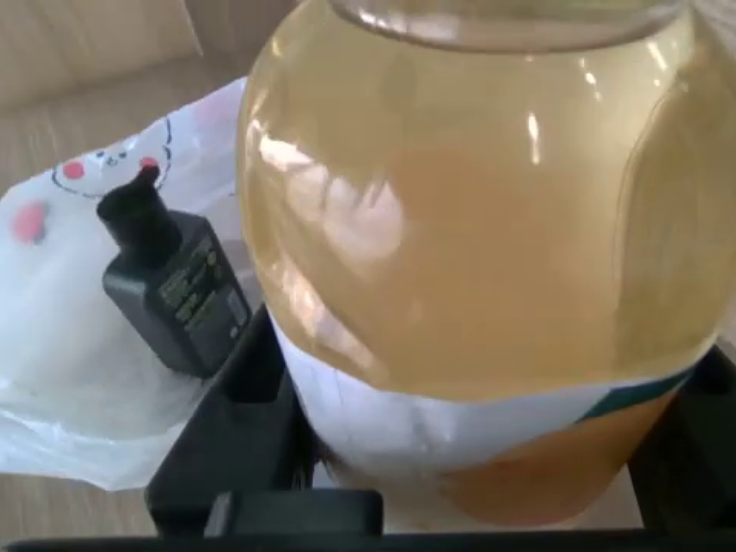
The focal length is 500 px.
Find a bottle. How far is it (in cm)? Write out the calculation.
Location: (172, 289)
Opposite edges: (125, 313), (216, 238)
Apparent span = sqrt((216 - 125)^2 + (313 - 238)^2) = 118 px
Physical span ≈ 6.9 cm
Distance = focal length * physical span / apparent span = 500 * 6.9 / 118 = 29.2 cm
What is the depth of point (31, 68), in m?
0.591
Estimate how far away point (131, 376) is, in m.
0.343
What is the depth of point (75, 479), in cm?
29.9
